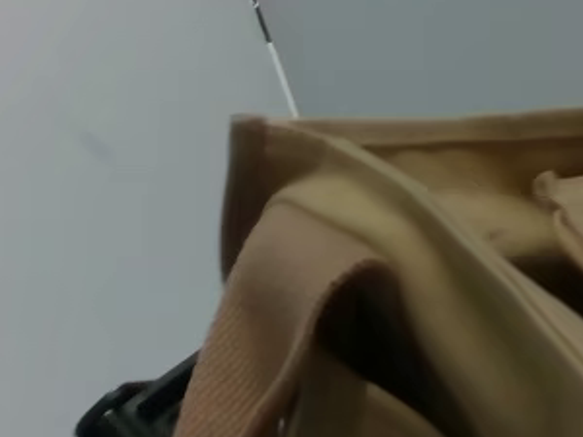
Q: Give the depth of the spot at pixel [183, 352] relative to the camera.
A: 83.3 centimeters
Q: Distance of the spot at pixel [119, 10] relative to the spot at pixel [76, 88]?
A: 7.5 centimeters
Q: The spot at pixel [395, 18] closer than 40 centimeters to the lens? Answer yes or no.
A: no
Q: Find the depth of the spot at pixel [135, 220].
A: 84.3 centimeters
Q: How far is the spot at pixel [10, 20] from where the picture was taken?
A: 83.9 centimeters
